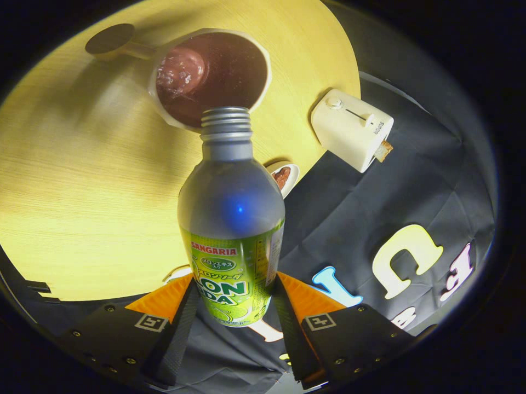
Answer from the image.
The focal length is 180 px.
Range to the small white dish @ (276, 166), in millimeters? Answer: Roughly 413 mm from the viewpoint.
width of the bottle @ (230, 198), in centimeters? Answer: About 5.6 cm, judging by the image.
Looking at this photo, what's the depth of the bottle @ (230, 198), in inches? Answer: Depth: 3.2 in.
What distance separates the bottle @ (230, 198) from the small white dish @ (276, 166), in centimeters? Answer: About 36.1 cm apart.
